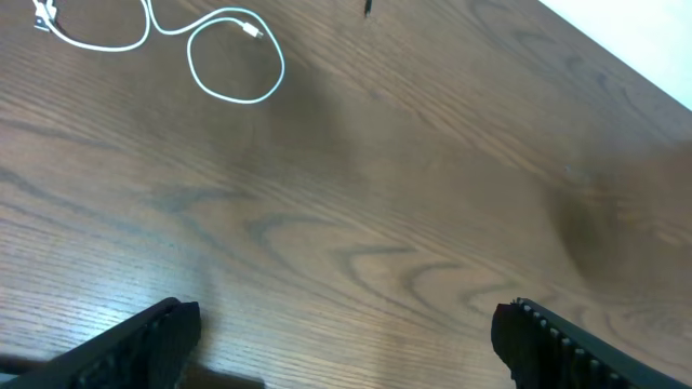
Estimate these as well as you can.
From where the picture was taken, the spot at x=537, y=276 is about 55 centimeters away.
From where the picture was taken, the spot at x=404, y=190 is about 48 centimeters away.
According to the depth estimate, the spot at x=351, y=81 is 47 centimeters from the camera.
